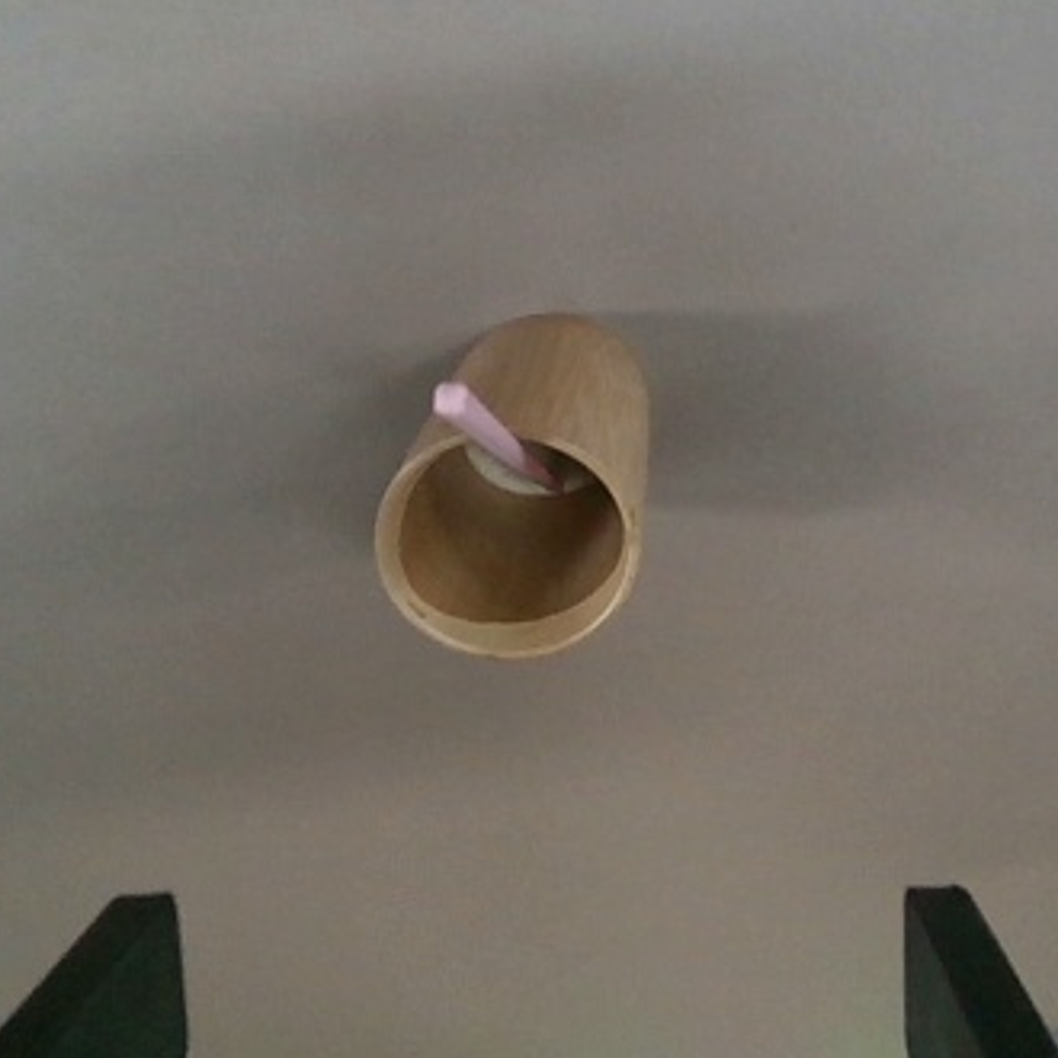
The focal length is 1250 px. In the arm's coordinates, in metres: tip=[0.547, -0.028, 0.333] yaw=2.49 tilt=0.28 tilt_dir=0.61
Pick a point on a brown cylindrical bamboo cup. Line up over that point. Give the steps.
Brown cylindrical bamboo cup: at (504, 569)
Going straight down, the gripper lands at: (667, 280)
Error right in the image ≈ -0.058 m
Error up in the image ≈ -0.096 m
Image right, in the arm's axes = (cos(yaw), sin(yaw)) = (cos(2.49), sin(2.49)) = (-0.795, 0.606)
Image up, in the arm's axes = (-sin(yaw), cos(yaw)) = (-0.606, -0.795)
Move = error right × image right + error up × image up = -0.058 × (-0.795, 0.606) + (-0.096) × (-0.606, -0.795) = (0.104, 0.041) m
Goal = tip + move = (0.547, -0.028) + (0.104, 0.041) = (0.651, 0.013) m
Distance to move = √(0.104² + 0.041²) = 0.112 m
Lined up to begin with (within 0.02 m)? 0.112 ≥ 0.02, so no
